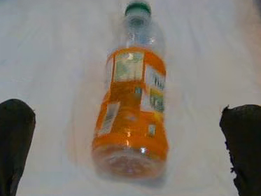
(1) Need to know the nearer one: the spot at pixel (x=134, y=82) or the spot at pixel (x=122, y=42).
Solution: The spot at pixel (x=134, y=82), by the look of it.
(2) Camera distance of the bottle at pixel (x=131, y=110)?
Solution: 21.8 cm, roughly.
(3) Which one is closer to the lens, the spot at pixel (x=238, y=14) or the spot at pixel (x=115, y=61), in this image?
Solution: It looks like the spot at pixel (x=115, y=61) is nearer.
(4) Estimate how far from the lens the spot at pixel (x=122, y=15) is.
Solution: 35.3 cm from the camera.
